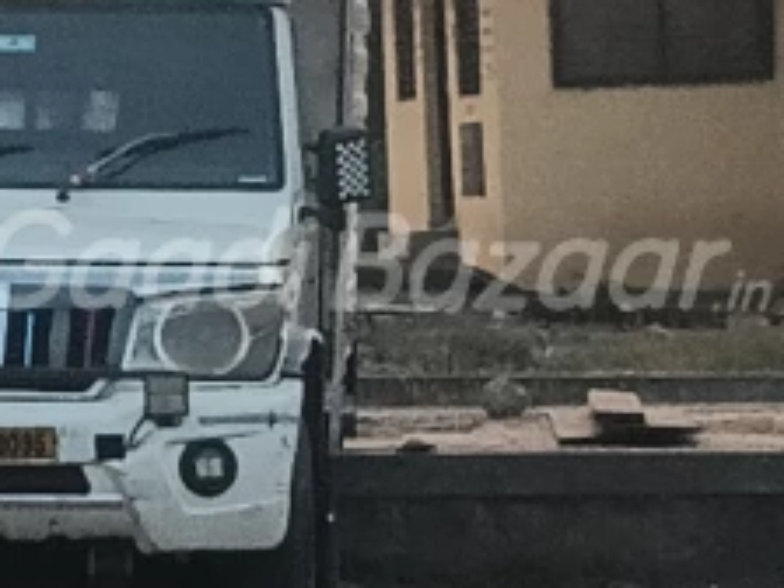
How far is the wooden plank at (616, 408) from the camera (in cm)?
1146.9
